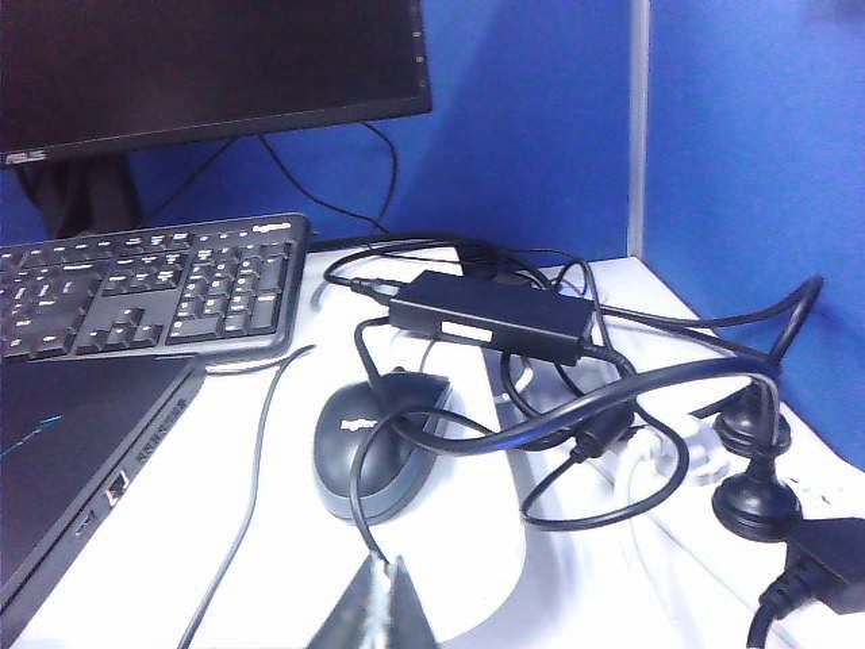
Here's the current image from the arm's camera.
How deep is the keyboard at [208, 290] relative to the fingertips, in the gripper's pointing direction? 33.4 centimetres
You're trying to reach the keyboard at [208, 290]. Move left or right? left
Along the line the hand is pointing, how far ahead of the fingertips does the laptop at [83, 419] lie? 18.1 centimetres
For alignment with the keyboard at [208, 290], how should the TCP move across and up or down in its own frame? 16.9 centimetres left and 13.5 centimetres down
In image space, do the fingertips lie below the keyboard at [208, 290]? yep
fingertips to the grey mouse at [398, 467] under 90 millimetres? nope
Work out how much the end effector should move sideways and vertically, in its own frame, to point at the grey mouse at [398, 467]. 1.2 centimetres left and 10.9 centimetres down
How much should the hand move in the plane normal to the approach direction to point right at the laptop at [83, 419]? 18.0 centimetres left and 12.9 centimetres down
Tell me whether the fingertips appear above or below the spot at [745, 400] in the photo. below
